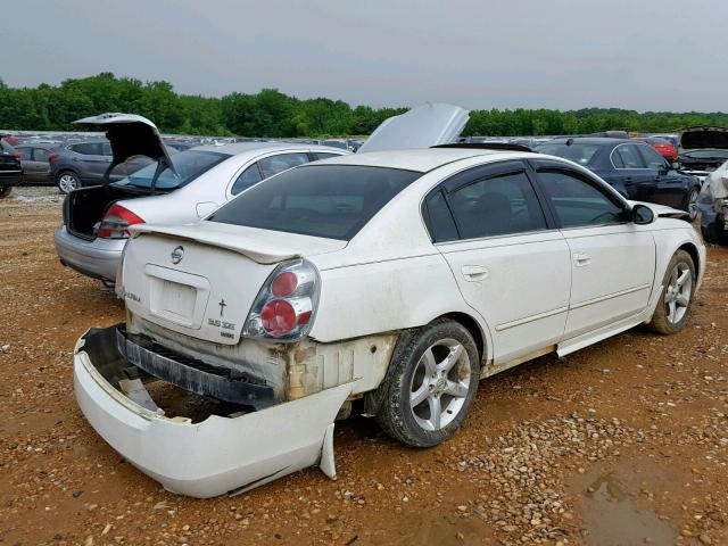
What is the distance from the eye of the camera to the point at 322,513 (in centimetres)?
279

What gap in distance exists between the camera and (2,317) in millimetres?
5773

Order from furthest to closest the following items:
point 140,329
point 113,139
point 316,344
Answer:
point 113,139, point 140,329, point 316,344

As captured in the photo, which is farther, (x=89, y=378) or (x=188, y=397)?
(x=188, y=397)

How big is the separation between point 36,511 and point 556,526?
225 cm

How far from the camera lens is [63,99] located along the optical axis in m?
61.8

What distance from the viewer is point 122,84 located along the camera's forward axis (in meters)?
74.8

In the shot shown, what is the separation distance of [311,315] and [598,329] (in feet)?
8.14

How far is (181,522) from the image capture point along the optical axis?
2.72 metres

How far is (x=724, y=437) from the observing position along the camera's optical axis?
346 centimetres

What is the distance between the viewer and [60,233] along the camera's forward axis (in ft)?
19.9

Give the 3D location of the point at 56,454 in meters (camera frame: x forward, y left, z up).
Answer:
(3.30, 1.59, -0.93)

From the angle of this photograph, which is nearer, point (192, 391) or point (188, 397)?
point (192, 391)

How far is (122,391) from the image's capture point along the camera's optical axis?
3369 millimetres

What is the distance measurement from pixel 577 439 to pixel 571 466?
0.31m

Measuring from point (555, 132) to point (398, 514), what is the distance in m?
64.0

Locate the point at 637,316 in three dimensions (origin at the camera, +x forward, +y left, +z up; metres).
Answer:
(4.76, -2.03, -0.32)

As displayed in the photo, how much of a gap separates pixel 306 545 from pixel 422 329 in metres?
1.11

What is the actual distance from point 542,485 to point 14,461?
8.58 feet

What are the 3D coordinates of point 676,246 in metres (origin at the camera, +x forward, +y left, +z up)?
(4.99, -2.43, 0.21)

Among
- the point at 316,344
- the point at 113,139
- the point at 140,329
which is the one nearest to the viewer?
the point at 316,344

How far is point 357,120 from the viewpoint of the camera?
236 feet

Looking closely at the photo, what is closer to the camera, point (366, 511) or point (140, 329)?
point (366, 511)
